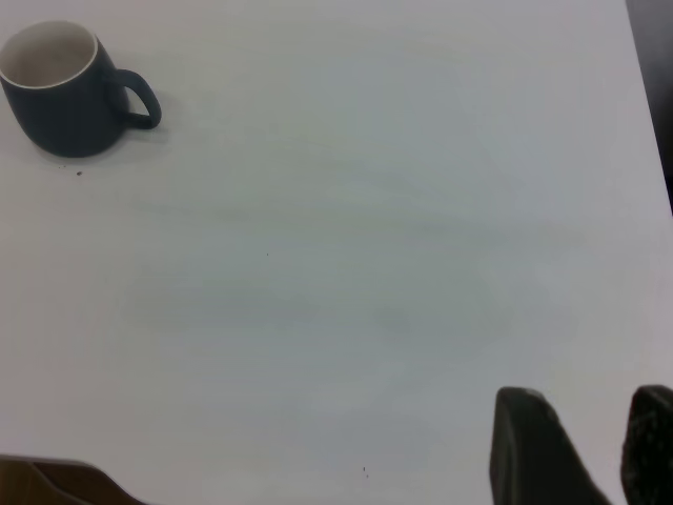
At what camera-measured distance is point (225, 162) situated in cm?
57.6

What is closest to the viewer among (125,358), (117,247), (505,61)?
(125,358)

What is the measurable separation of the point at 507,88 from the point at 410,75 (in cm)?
9.3

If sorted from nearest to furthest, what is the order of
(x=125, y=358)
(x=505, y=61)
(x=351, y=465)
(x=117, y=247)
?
(x=351, y=465)
(x=125, y=358)
(x=117, y=247)
(x=505, y=61)

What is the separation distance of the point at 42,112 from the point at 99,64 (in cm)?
6.2

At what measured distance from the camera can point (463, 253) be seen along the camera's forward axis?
0.531m

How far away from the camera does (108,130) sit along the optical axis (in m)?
0.561

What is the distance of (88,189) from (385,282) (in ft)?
0.888

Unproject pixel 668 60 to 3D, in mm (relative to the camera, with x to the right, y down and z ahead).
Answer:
(506, -296, 966)

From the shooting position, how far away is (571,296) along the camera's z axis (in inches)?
20.13

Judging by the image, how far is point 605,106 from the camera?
60.7cm

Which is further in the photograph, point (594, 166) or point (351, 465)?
point (594, 166)

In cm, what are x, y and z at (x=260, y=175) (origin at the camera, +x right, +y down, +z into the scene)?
(-6.3, -7.4, 57.0)

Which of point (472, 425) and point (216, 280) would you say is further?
point (216, 280)

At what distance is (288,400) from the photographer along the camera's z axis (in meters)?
0.471

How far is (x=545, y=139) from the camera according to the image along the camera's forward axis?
1.930 ft

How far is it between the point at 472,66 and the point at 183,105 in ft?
0.929

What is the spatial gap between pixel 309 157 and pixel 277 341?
18.0cm

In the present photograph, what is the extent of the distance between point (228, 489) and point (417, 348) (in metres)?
0.170

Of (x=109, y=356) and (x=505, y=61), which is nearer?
(x=109, y=356)

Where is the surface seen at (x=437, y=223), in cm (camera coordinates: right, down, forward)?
(9.1, -2.9, 54.5)

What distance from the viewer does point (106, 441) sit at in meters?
0.457

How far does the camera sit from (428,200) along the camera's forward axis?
1.825ft
